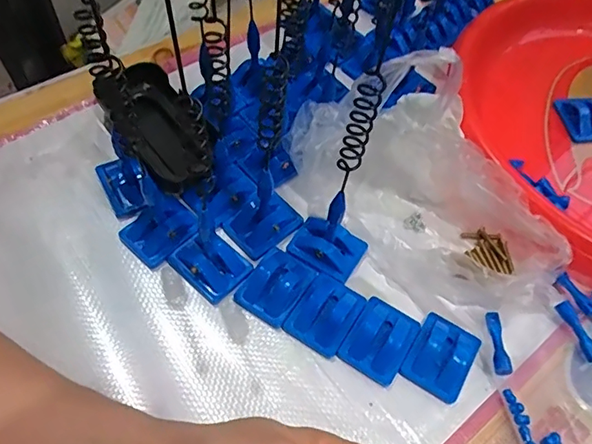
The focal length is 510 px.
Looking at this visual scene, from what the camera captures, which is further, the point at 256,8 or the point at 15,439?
the point at 256,8

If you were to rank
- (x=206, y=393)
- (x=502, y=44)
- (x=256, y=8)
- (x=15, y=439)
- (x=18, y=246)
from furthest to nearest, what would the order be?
(x=502, y=44) → (x=256, y=8) → (x=18, y=246) → (x=206, y=393) → (x=15, y=439)

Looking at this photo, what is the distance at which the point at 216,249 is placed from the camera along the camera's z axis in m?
0.310

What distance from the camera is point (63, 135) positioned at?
0.361m

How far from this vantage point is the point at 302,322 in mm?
294

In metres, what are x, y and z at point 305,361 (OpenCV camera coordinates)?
(0.005, 0.079, 0.289)

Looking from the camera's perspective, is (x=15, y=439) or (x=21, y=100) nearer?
(x=15, y=439)

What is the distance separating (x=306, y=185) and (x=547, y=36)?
279 mm

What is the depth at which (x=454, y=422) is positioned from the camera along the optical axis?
279 mm

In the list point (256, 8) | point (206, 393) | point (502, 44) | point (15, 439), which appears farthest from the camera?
point (502, 44)

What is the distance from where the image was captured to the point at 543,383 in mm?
292

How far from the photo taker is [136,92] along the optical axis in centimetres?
37.2

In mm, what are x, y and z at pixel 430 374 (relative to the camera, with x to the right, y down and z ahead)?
(75, 86, 286)

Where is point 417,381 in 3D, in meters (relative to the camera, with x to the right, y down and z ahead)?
(0.068, 0.090, 0.286)

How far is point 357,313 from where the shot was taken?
297 millimetres

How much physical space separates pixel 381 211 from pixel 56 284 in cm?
21.2

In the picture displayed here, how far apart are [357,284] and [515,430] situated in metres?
0.118

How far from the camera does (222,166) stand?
33.0cm

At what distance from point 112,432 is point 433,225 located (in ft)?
0.766

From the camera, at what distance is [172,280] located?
0.309 meters

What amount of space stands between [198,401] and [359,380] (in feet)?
0.293

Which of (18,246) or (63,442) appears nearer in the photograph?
(63,442)

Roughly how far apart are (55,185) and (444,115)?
0.266 metres
